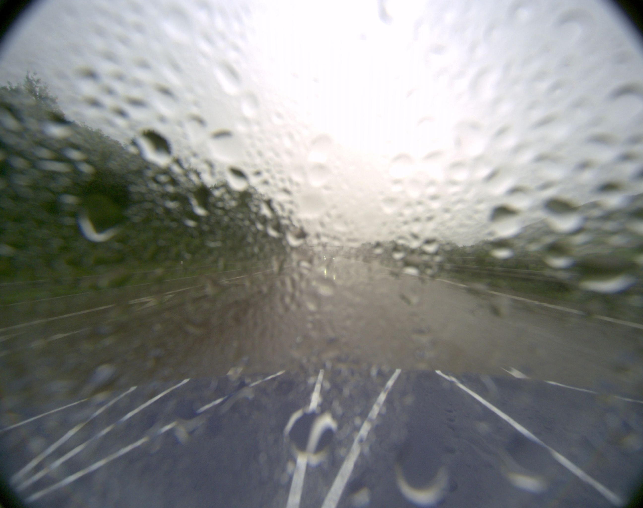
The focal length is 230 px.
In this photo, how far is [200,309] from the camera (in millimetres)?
7216

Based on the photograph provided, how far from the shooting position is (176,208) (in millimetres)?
33327

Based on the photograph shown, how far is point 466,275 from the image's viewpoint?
1227cm

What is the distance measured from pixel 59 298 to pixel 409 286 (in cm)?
1625

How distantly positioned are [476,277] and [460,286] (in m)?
2.16

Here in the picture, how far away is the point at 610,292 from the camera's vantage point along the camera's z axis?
5.85 m

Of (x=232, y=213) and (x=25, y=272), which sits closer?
(x=25, y=272)

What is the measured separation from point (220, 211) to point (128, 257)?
2152 cm

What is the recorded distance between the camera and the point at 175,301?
28.9 feet

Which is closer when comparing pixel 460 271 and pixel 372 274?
pixel 460 271

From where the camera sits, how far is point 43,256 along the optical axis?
45.6 feet

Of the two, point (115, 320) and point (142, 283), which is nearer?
point (115, 320)

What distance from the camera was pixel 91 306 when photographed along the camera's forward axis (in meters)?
8.35

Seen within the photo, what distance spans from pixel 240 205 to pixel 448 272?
48048mm

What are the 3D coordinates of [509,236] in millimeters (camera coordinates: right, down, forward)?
(59618, -6321, 71920)

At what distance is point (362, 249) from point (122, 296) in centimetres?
1190

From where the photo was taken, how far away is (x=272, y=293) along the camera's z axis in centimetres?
1008

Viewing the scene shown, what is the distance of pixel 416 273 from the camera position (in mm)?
17452

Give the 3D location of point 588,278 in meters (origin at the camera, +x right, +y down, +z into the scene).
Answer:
(8.30, 0.69, 7.06)

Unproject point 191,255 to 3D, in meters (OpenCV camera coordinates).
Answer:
(-15.90, -0.08, 27.35)

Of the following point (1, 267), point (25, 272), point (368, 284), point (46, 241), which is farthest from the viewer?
point (46, 241)

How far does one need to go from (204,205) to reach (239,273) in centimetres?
2234

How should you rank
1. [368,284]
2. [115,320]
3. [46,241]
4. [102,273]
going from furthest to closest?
[102,273], [46,241], [368,284], [115,320]
